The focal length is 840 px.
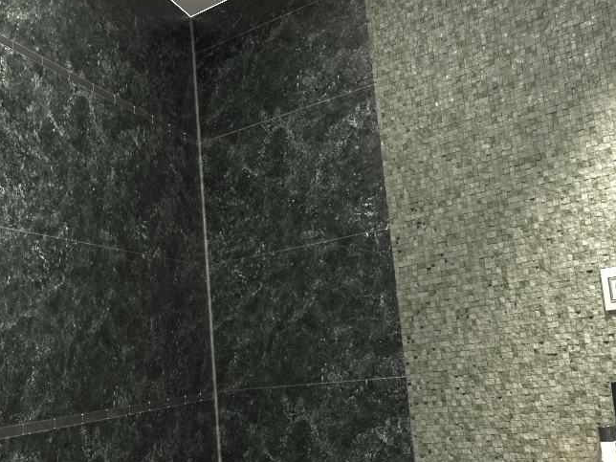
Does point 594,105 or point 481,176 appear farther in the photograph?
point 481,176

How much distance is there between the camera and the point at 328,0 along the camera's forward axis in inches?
133

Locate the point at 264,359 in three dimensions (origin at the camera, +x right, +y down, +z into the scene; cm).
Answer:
(-18, 53, 353)

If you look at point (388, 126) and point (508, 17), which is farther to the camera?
point (388, 126)

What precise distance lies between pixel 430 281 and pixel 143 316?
3.52 ft

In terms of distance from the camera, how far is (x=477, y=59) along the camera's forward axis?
288 cm

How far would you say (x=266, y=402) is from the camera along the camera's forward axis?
3.51 metres

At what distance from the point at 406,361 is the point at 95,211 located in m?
1.20

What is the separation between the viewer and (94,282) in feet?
9.50

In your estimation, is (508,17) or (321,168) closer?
(508,17)

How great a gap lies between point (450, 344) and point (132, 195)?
4.28 feet

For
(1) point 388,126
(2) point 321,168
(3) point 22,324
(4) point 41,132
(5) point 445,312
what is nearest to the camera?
(3) point 22,324

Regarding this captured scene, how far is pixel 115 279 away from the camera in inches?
119

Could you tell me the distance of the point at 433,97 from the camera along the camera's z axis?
118 inches

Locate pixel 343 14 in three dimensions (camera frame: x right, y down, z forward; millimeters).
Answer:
(145, -862, 3326)

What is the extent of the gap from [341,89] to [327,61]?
0.15 m

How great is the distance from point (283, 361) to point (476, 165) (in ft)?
3.87

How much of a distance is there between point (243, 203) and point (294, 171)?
32 cm

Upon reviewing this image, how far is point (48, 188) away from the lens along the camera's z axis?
2.71 metres

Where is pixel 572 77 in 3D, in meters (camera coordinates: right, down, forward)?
(0.86, -0.50, 2.62)

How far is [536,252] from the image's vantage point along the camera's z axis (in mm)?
2682

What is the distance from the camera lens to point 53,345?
104 inches

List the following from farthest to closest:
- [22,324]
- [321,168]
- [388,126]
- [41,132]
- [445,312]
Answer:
[321,168], [388,126], [445,312], [41,132], [22,324]
